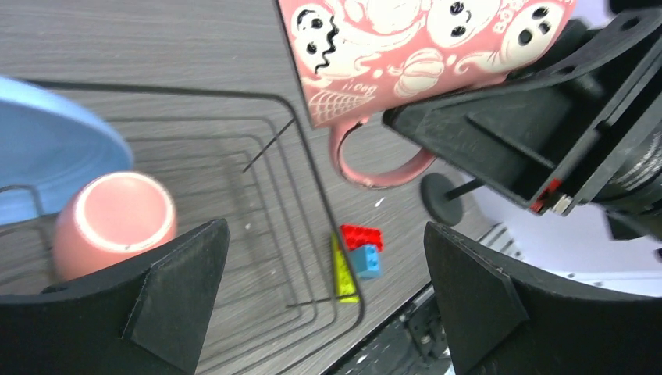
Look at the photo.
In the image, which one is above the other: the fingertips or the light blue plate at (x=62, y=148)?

The light blue plate at (x=62, y=148)

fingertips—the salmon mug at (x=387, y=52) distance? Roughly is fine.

Approximately 8 centimetres

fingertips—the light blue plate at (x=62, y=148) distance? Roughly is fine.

Approximately 21 centimetres

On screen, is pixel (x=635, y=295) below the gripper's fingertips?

Yes

